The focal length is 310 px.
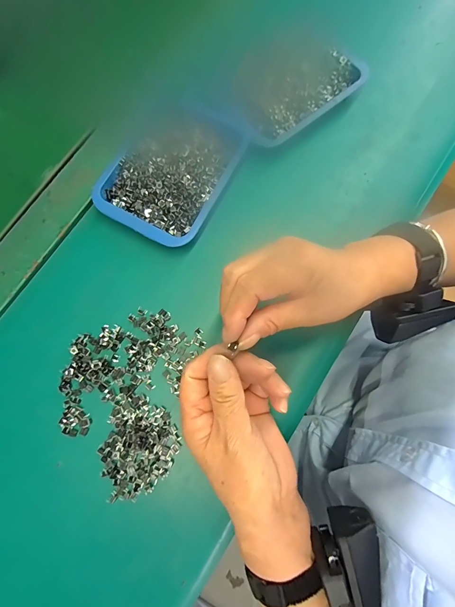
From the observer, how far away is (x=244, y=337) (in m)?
0.21

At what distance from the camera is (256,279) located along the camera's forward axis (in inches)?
7.74

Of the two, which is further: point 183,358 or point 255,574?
point 183,358

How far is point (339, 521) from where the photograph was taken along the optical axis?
22.0 centimetres

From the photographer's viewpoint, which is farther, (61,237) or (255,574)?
(61,237)

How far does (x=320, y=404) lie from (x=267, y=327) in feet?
0.81

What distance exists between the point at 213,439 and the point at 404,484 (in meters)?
0.13

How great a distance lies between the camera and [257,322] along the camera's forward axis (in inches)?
8.38

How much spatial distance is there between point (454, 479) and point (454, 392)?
0.206ft

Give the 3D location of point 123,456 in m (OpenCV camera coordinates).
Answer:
(-0.094, 0.139, 0.285)

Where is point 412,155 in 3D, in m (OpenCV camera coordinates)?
(0.206, -0.165, 0.351)

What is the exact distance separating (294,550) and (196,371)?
0.14 metres

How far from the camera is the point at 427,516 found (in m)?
0.18

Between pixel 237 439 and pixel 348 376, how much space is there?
26.3 cm

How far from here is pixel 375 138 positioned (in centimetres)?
35.2

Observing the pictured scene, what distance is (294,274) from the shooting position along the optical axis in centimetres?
19.8

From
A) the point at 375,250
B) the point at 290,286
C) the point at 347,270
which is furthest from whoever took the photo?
the point at 375,250

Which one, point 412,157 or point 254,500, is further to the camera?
point 412,157

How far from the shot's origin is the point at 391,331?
26.4cm

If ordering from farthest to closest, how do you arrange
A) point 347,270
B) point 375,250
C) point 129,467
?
point 129,467 → point 375,250 → point 347,270

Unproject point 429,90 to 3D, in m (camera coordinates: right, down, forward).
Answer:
(0.233, -0.246, 0.364)

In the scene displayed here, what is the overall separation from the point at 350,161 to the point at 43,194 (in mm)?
336

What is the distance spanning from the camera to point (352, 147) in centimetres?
35.2
